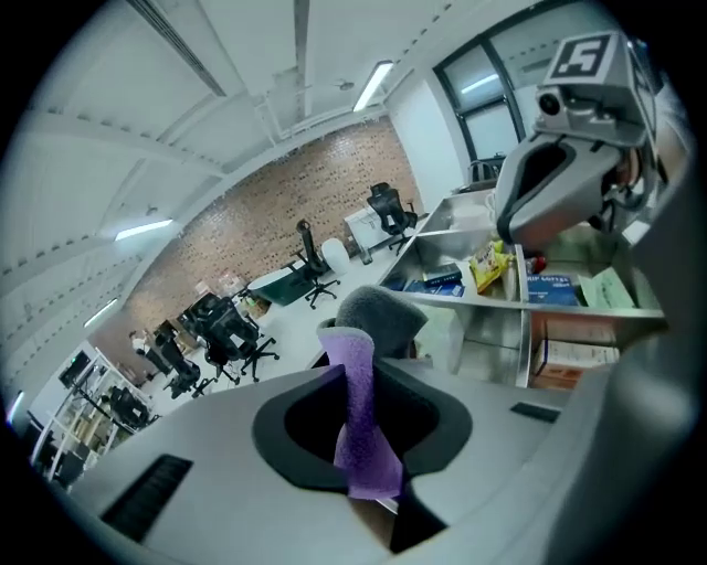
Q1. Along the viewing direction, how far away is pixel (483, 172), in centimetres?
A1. 150.8 centimetres

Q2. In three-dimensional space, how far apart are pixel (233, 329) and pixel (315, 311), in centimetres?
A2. 114.8 centimetres

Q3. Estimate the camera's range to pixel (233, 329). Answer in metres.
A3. 1.555 metres

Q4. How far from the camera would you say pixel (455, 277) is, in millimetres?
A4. 309 millimetres

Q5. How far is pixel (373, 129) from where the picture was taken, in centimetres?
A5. 270.6 centimetres

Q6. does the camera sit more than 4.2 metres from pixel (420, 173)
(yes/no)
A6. No

